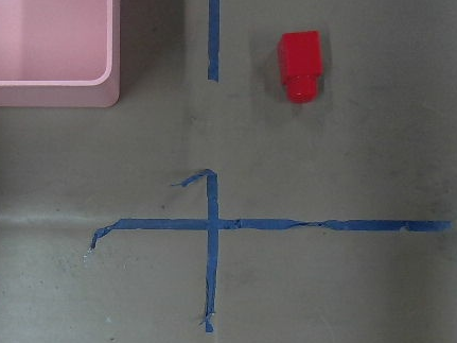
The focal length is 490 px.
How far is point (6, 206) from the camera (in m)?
0.469
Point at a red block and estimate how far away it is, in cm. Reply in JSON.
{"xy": [300, 66], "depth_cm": 42.9}
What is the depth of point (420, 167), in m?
0.457
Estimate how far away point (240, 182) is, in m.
0.462
